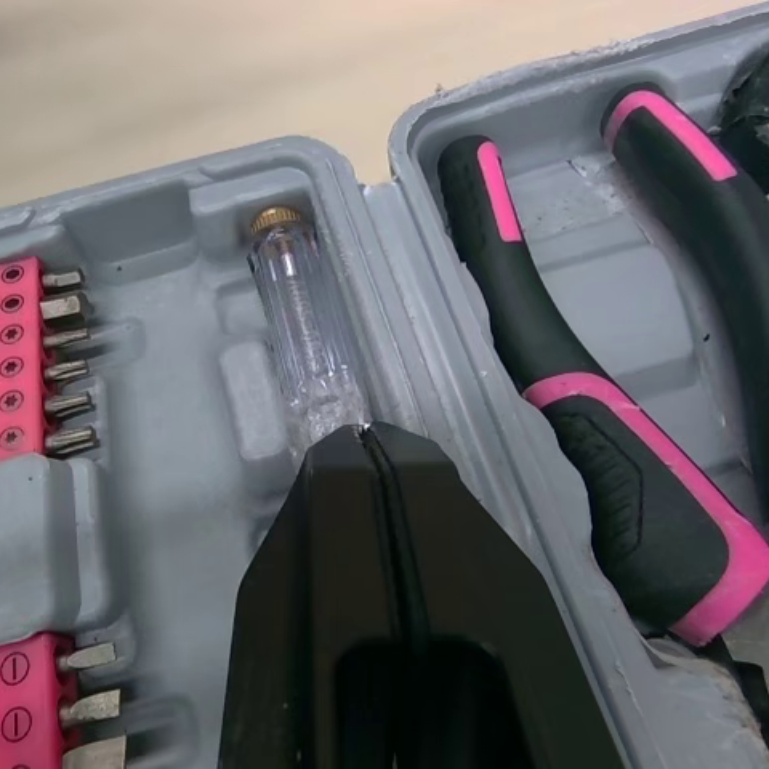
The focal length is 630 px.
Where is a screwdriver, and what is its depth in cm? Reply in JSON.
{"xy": [686, 561], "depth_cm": 8.9}
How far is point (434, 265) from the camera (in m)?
0.12
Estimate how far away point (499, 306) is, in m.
0.12
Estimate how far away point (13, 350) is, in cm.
12.2
